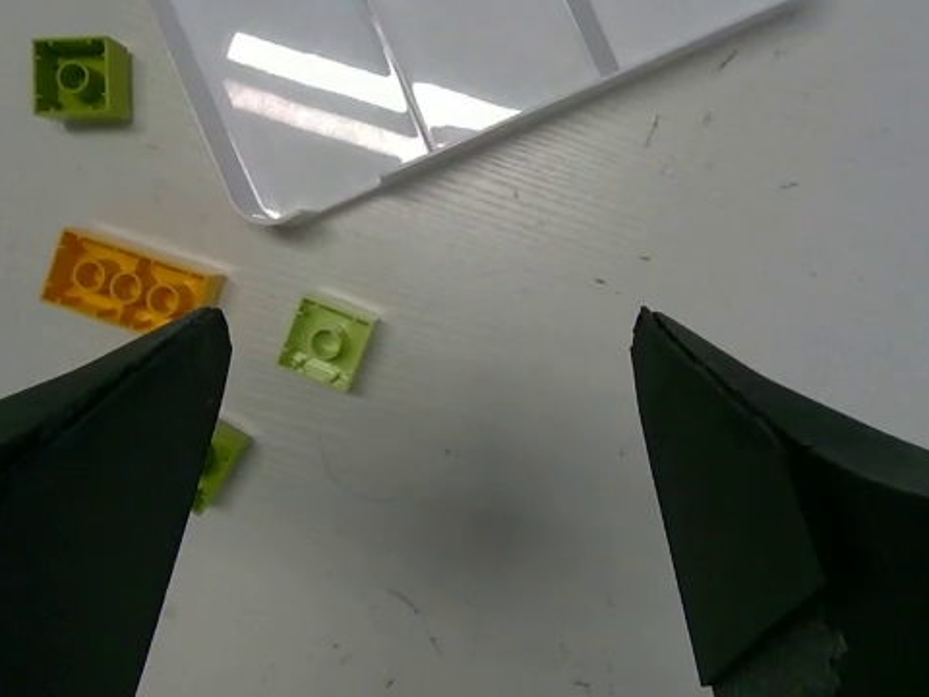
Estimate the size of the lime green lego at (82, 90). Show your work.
Physical size ≈ 3.5 cm
Opposite edges: (82, 37), (82, 121)
Apparent size = 121 - 37 = 84 px
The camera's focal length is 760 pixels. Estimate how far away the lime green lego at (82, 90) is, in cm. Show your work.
Depth = focal length × physical size / apparent size = 760 × 3.5 / 84 = 31.7 cm
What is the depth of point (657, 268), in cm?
32.7
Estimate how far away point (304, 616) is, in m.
0.33
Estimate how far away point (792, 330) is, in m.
0.33
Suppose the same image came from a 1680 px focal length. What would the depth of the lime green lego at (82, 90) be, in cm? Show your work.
Depth = focal length × physical size / apparent size = 1680 × 3.5 / 84 = 70.0 cm
